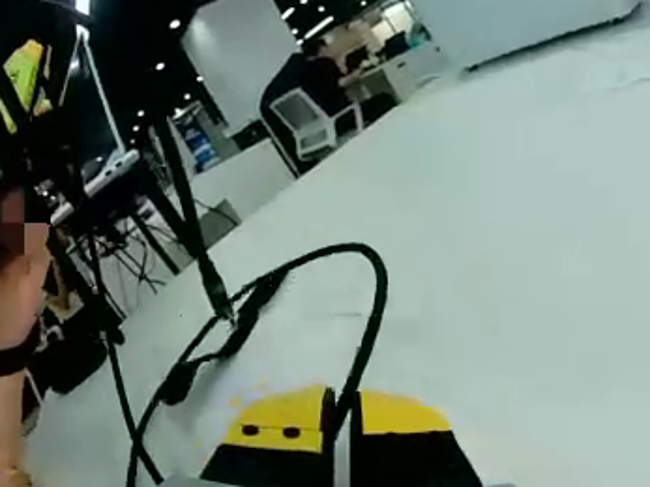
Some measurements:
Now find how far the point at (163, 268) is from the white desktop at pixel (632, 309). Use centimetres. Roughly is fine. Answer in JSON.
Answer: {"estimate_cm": 190}
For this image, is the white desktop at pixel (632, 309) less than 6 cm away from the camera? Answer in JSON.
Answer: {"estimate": false}
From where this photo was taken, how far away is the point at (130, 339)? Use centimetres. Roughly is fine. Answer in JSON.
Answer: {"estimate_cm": 41}
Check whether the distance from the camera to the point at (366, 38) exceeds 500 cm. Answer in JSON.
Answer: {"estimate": false}
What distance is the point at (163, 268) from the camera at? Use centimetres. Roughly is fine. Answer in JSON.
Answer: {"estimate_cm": 179}
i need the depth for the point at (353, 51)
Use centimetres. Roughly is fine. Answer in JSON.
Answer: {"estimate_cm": 344}
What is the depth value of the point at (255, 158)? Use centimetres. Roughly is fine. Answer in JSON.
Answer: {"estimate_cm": 213}
